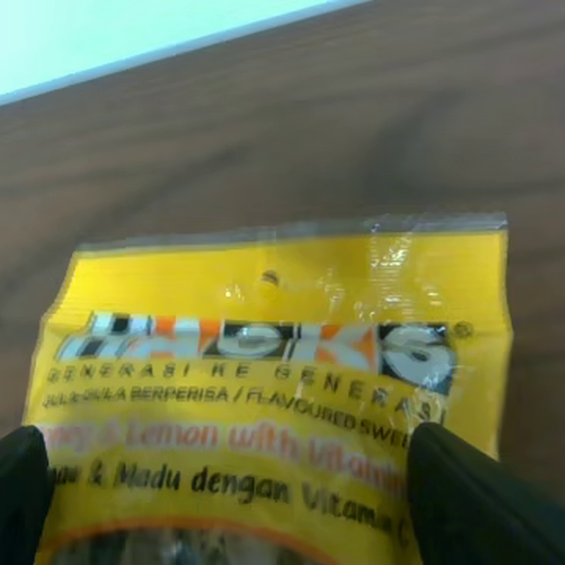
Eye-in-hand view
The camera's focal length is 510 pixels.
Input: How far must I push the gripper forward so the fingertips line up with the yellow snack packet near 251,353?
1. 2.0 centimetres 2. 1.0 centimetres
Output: 1.
